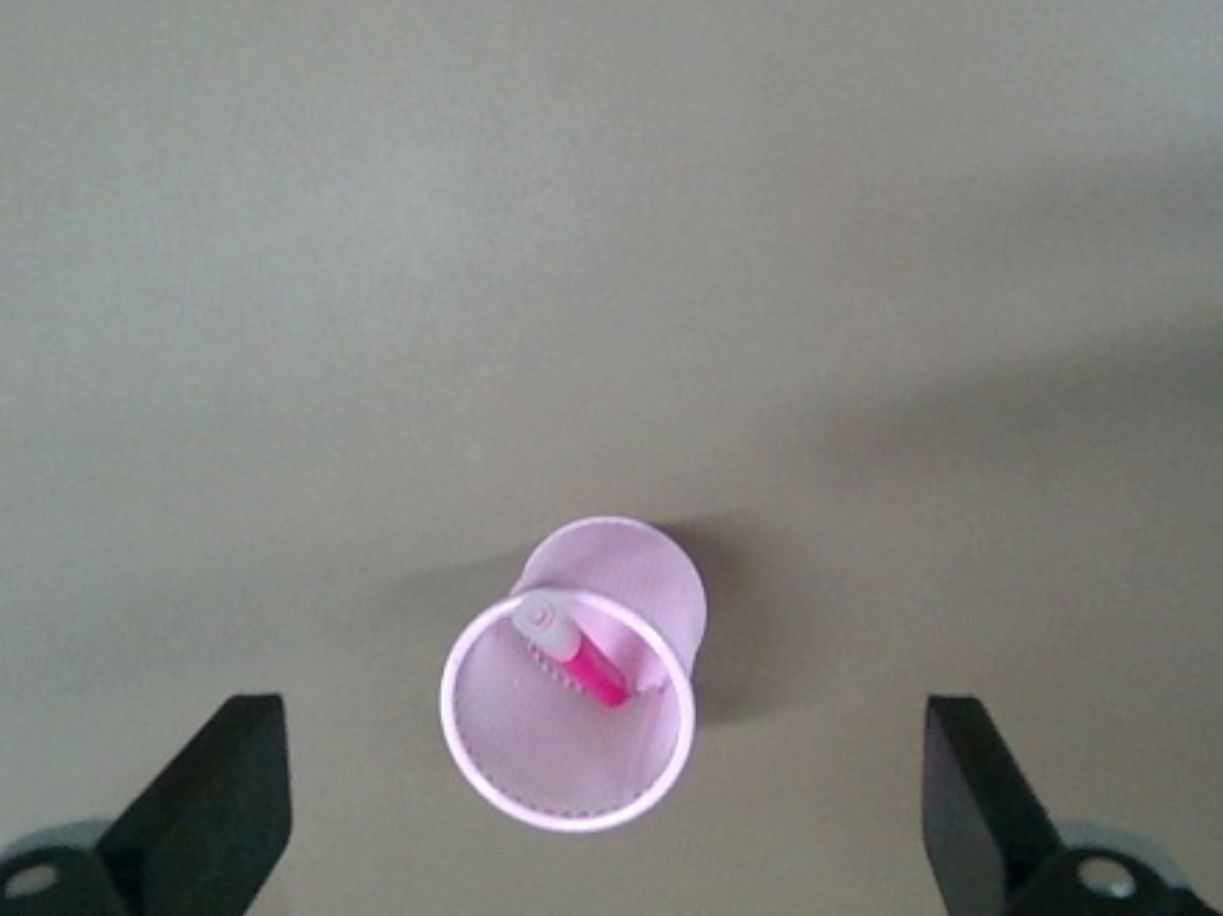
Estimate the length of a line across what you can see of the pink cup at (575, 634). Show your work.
Real span ≈ 12.4 cm
Edge pixels: (554, 827), (588, 519)
Span in the image = √((588 - 554)² + (827 - 519)²) = 310 px
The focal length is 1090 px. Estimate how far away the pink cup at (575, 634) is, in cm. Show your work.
Distance from the camera = focal length × real span / span in the image = 1090 × 12.4 / 310 = 43.6 cm
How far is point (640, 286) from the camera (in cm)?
45.0
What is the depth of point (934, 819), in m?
0.142
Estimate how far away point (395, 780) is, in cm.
49.6
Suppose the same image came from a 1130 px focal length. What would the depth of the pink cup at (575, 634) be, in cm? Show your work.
Distance from the camera = focal length × real span / span in the image = 1130 × 12.4 / 310 = 45.2 cm
